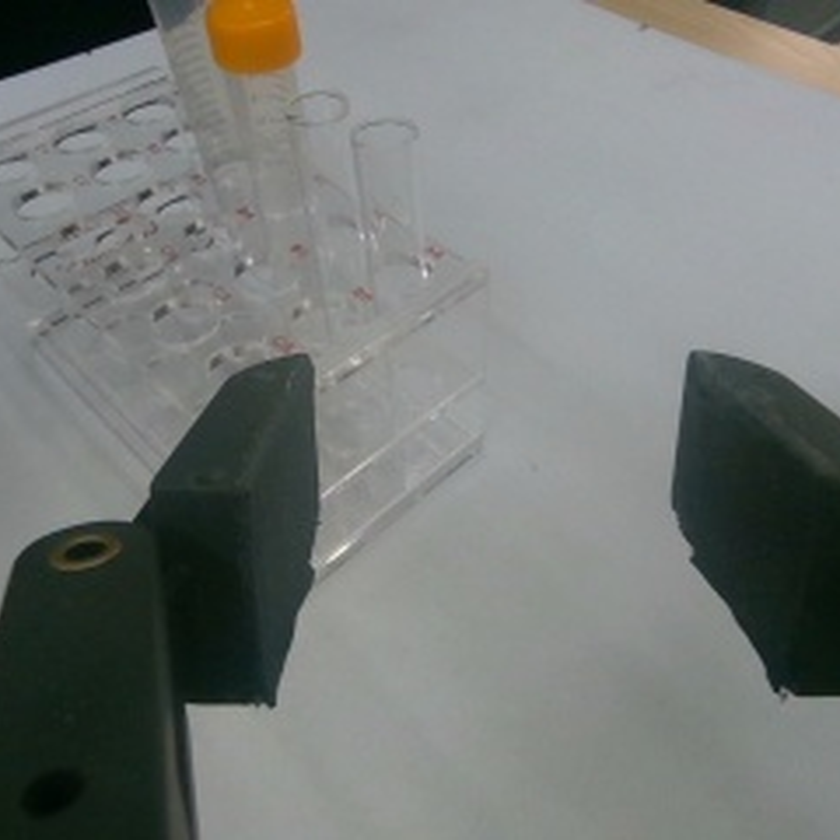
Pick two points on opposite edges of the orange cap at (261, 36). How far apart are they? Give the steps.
Real size ≈ 2.0 cm
Opposite edges: (211, 36), (299, 36)
Apparent size = 299 − 211 = 88 px
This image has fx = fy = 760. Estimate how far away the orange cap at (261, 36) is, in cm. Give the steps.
Depth = focal length × real size ÷ apparent size = 760 × 2.0 ÷ 88 = 17.3 cm
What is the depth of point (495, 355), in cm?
27.0
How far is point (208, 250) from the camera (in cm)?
20.0
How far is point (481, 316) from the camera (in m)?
0.282
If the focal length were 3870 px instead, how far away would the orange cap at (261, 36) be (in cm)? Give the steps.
Depth = focal length × real size ÷ apparent size = 3870 × 2.0 ÷ 88 = 88.0 cm
